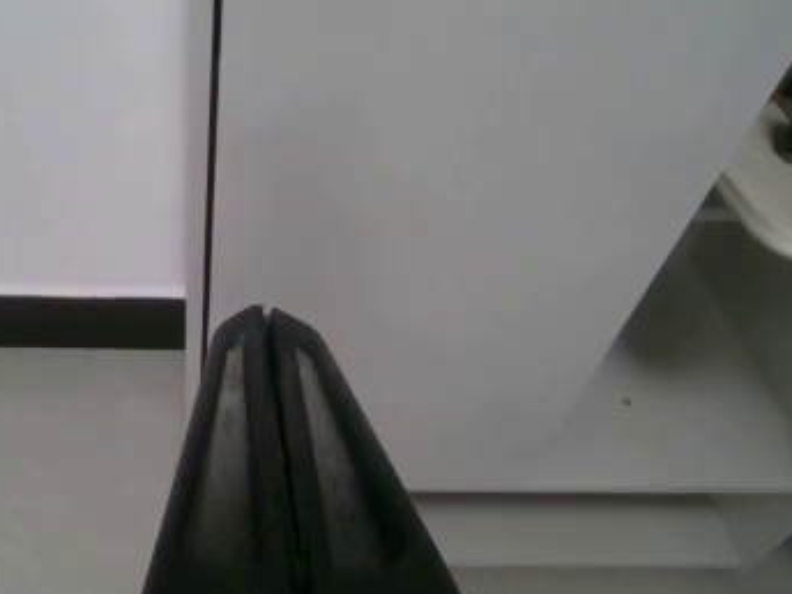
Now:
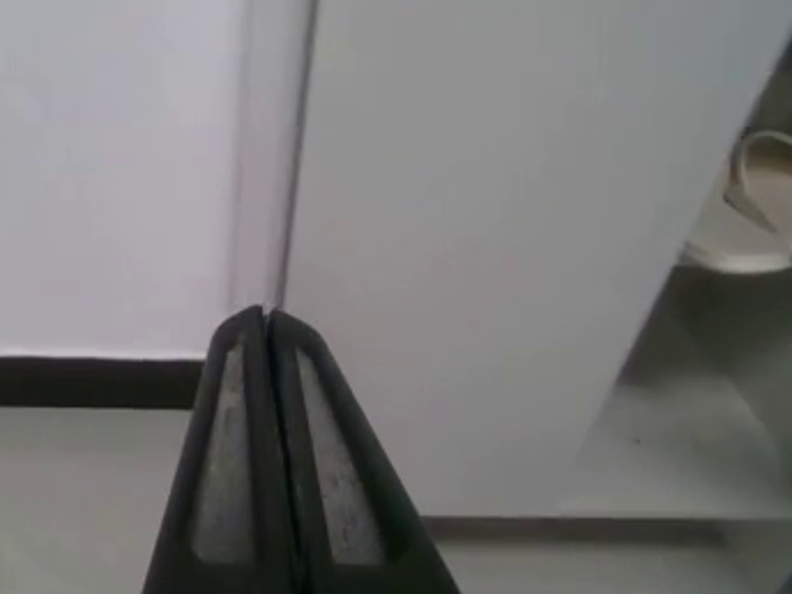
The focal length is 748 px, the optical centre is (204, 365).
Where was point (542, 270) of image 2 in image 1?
[522, 234]
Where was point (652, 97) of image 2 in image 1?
[675, 20]
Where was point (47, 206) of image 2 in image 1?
out of view
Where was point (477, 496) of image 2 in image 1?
[443, 470]
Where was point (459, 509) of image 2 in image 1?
[423, 483]
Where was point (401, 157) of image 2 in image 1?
[346, 98]
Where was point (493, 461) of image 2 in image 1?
[462, 437]
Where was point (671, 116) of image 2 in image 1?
[697, 45]
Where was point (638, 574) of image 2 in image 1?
[620, 536]
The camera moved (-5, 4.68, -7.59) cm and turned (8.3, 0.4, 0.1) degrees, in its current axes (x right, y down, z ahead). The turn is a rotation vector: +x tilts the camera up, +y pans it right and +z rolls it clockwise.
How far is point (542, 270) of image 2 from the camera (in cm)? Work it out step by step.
In image 1: (522, 234)
Lens distortion: small
Corrected for the turn = (522, 234) rotated by (-8.3, -0.4, -0.1) degrees = (511, 343)
Disparity in y = 343 − 270 = 73 px
Pixels from centre = 343 − 365 = -22 px
Depth = (focal length × move down − pixels from centre × move ahead) ÷ disparity = (748 × 4.68 − (-22) × (-7.59)) ÷ 73 = (3500.64 − 166.98) ÷ 73 = 3333.66 ÷ 73 = 45.7 cm
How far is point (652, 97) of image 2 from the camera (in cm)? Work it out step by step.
In image 1: (675, 20)
Lens distortion: too large to triangulate
Depth ≈ 39.3 cm
